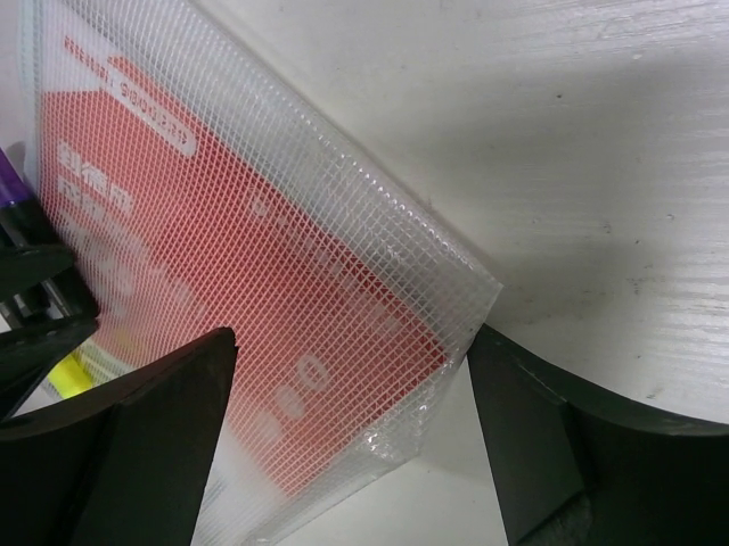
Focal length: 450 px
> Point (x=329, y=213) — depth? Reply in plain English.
Roughly 6.1 in.
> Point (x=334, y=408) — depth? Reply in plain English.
Roughly 7.6 in.
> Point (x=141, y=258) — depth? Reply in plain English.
Roughly 8.6 in.
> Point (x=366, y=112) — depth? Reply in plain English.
Roughly 5.3 in.
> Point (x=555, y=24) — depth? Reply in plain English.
Roughly 4.0 in.
